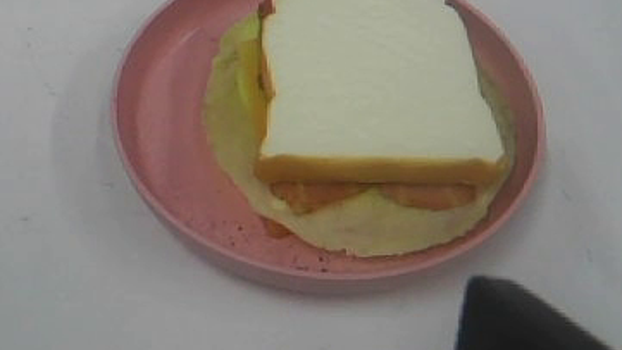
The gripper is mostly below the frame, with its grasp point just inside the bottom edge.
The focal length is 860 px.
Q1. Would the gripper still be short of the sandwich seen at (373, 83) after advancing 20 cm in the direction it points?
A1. yes

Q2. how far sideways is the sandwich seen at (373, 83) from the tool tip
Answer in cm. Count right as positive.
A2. 8.3

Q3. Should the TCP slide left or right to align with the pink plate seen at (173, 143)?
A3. left

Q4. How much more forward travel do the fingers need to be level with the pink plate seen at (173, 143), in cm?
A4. 30.7

